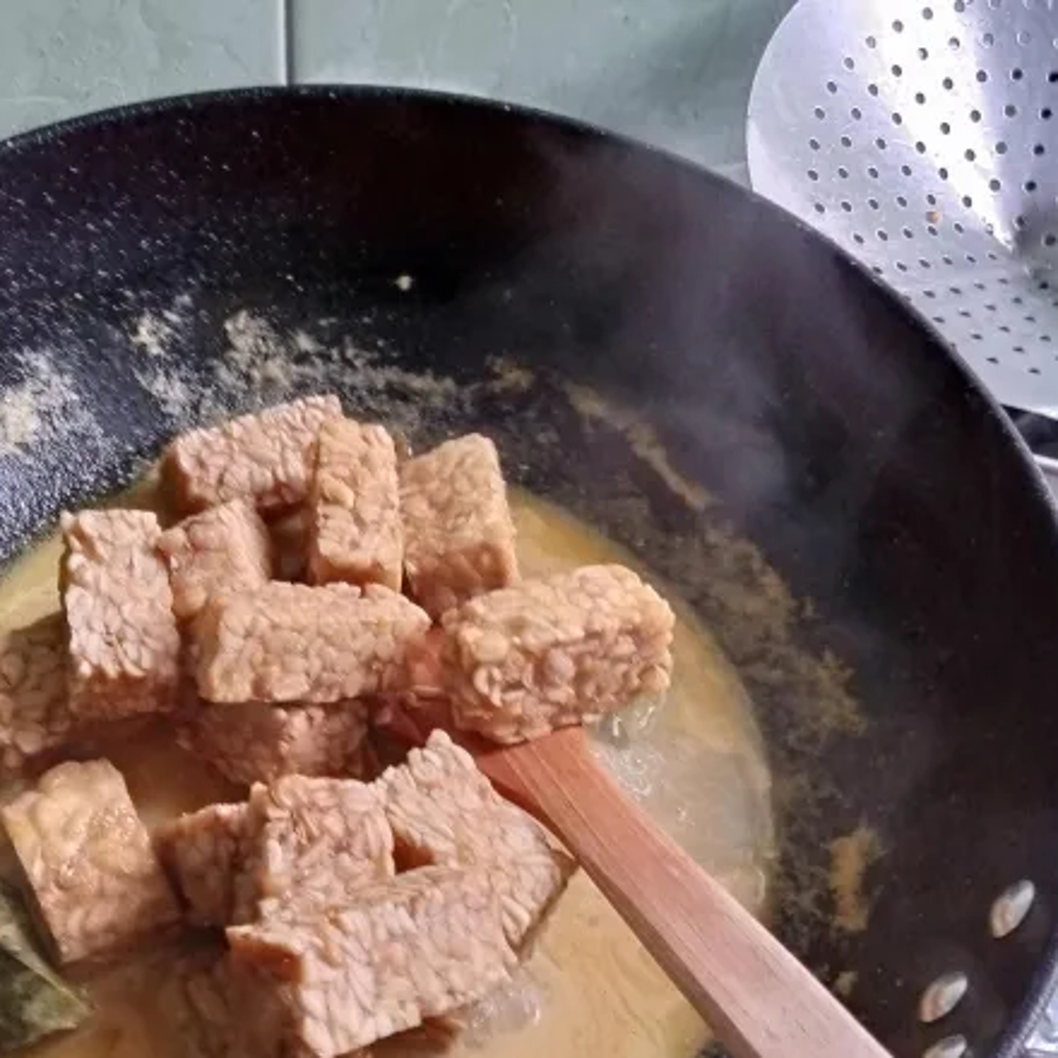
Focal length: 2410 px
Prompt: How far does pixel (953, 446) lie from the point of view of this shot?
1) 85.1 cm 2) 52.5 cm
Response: 2)

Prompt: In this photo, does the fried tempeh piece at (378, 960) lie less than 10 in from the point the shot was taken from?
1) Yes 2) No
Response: 2)

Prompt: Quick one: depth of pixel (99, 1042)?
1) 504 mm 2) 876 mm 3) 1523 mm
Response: 1)

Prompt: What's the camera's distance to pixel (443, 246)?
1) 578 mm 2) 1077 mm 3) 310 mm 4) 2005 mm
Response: 1)

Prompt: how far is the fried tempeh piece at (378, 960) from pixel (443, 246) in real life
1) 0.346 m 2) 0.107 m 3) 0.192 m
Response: 3)

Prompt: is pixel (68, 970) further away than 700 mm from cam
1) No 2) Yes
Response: 1)

